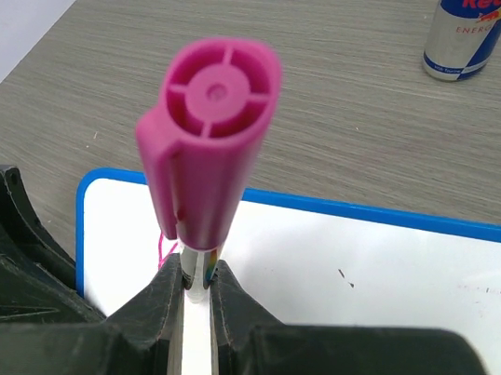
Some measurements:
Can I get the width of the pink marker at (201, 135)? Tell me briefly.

Width-wise, the pink marker at (201, 135) comes in at 19 millimeters.

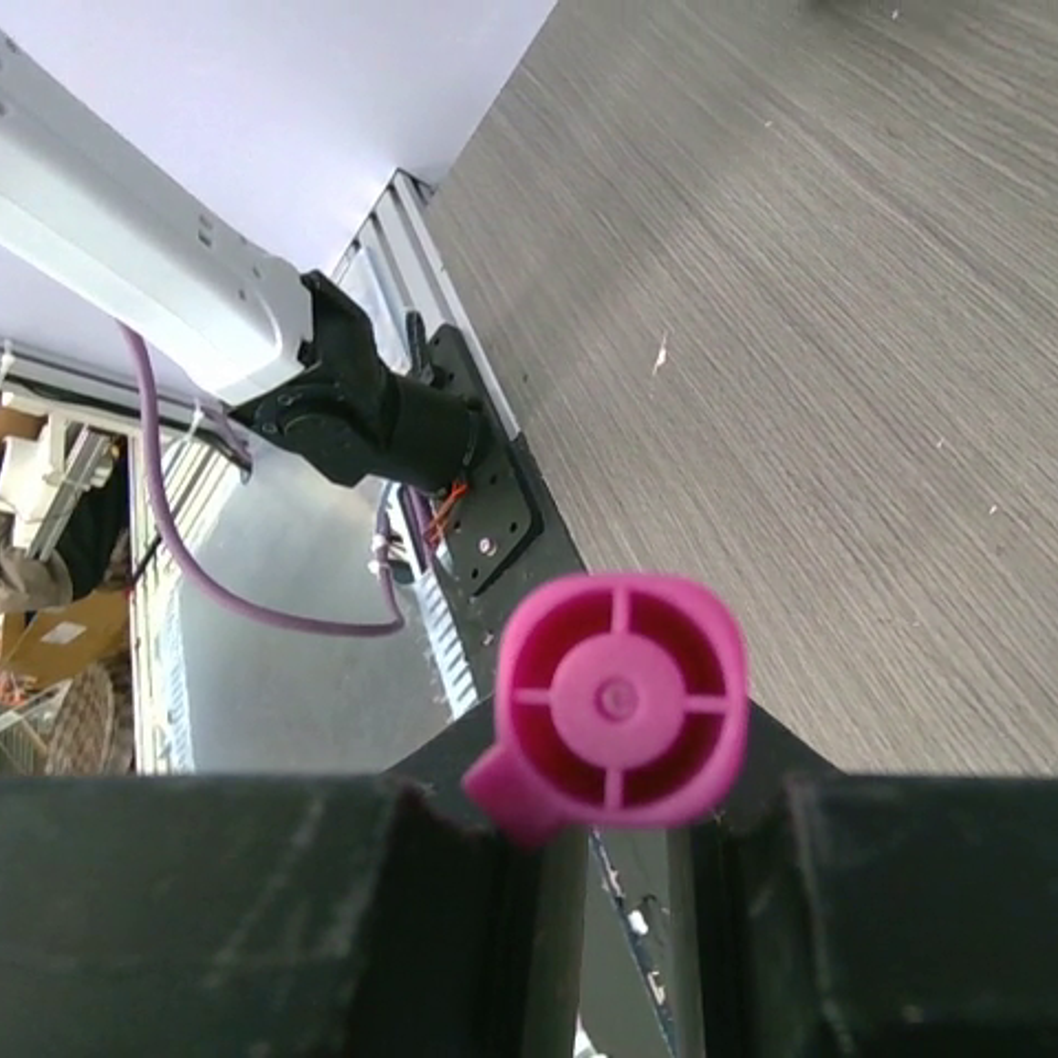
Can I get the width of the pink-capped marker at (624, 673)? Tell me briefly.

Width-wise, the pink-capped marker at (624, 673) comes in at 19 millimeters.

